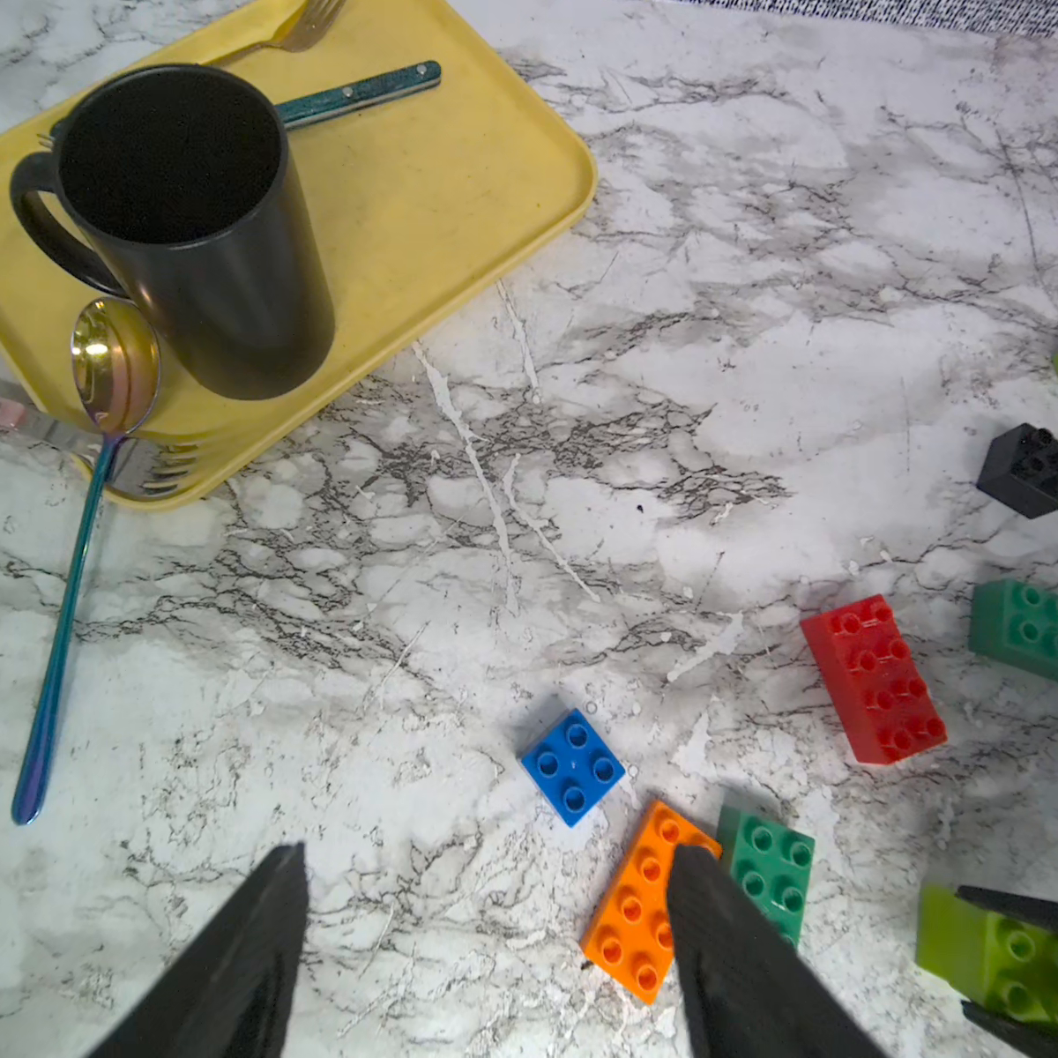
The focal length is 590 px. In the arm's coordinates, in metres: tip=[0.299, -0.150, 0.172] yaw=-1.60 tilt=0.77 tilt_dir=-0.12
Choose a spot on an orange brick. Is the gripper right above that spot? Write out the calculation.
Orange brick: at (628, 942)
Spot straight below the gripper: (445, 786)
Error right in the picture ~ 0.071 m
Error up in the picture ~ -0.052 m
Picture right, in the arm's axes = (cos(yaw), sin(yaw)) = (cos(-1.60), sin(-1.60)) = (-0.029, -1.000)
Picture up, in the arm's axes = (-sin(yaw), cos(yaw)) = (1.000, -0.029)
Move = error right * picture right + error up * picture up = 0.071 * (-0.029, -1.000) + (-0.052) * (1.000, -0.029) = (-0.054, -0.069) m
Target = tip + move = (0.299, -0.150) + (-0.054, -0.069) = (0.245, -0.219) m
Distance to move = sqrt((-0.054)**2 + (-0.069)**2) = 0.088 m
Lined up (within 0.02 m)? 0.088 >= 0.02, so no
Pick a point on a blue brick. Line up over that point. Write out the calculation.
Blue brick: at (575, 769)
Spot straight below the gripper: (445, 786)
Error right in the picture ~ 0.051 m
Error up in the picture ~ 0.007 m
Picture right, in the arm's axes = (cos(yaw), sin(yaw)) = (cos(-1.60), sin(-1.60)) = (-0.029, -1.000)
Picture up, in the arm's axes = (-sin(yaw), cos(yaw)) = (1.000, -0.029)
Move = error right * picture right + error up * picture up = 0.051 * (-0.029, -1.000) + 0.007 * (1.000, -0.029) = (0.006, -0.051) m
Target = tip + move = (0.299, -0.150) + (0.006, -0.051) = (0.305, -0.201) m
Distance to move = sqrt(0.006**2 + (-0.051)**2) = 0.051 m
Lined up before moving (within 0.02 m)? 0.051 >= 0.02, so no
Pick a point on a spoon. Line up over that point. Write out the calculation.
Spoon: at (116, 350)
Spot straight below the gripper: (445, 786)
Error right in the picture ~ -0.144 m
Error up in the picture ~ 0.166 m
Picture right, in the arm's axes = (cos(yaw), sin(yaw)) = (cos(-1.60), sin(-1.60)) = (-0.029, -1.000)
Picture up, in the arm's axes = (-sin(yaw), cos(yaw)) = (1.000, -0.029)
Move = error right * picture right + error up * picture up = -0.144 * (-0.029, -1.000) + 0.166 * (1.000, -0.029) = (0.170, 0.139) m
Target = tip + move = (0.299, -0.150) + (0.170, 0.139) = (0.469, -0.011) m
Distance to move = sqrt(0.170**2 + 0.139**2) = 0.220 m
Lined up before moving (within 0.02 m)? 0.220 >= 0.02, so no
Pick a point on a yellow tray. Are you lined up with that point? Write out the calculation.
Yellow tray: at (445, 178)
Spot straight below the gripper: (445, 786)
Error right in the picture ~ -0.005 m
Error up in the picture ~ 0.290 m
Picture right, in the arm's axes = (cos(yaw), sin(yaw)) = (cos(-1.60), sin(-1.60)) = (-0.029, -1.000)
Picture up, in the arm's axes = (-sin(yaw), cos(yaw)) = (1.000, -0.029)
Move = error right * picture right + error up * picture up = -0.005 * (-0.029, -1.000) + 0.290 * (1.000, -0.029) = (0.290, -0.003) m
Target = tip + move = (0.299, -0.150) + (0.290, -0.003) = (0.589, -0.153) m
Distance to move = sqrt(0.290**2 + (-0.003)**2) = 0.290 m
Lined up (within 0.02 m)? 0.290 >= 0.02, so no
